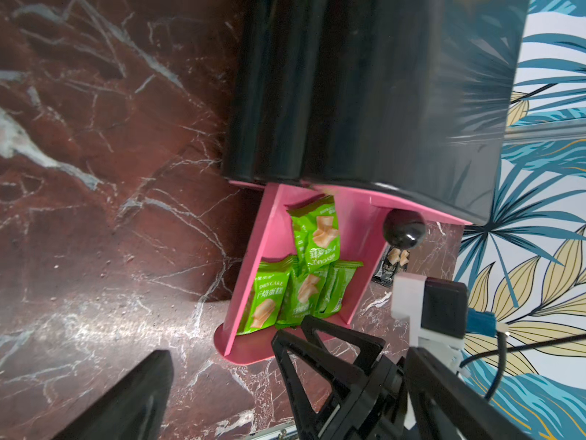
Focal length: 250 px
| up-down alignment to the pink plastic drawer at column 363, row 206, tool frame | Down 30 mm |
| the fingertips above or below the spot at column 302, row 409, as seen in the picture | Above |
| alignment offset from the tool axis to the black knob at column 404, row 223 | Right 86 mm / up 4 mm |
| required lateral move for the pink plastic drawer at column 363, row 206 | Right |
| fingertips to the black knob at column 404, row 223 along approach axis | 97 mm |
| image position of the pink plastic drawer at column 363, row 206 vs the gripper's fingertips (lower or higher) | Higher |
